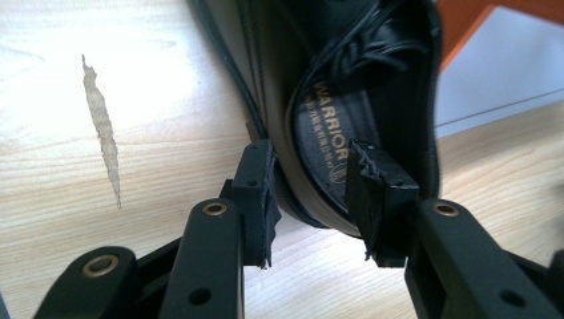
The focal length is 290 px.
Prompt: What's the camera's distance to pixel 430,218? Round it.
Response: Approximately 0.07 metres.

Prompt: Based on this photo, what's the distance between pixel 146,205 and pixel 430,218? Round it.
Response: Approximately 0.17 metres.

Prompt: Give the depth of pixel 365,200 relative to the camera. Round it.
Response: Approximately 0.09 metres.

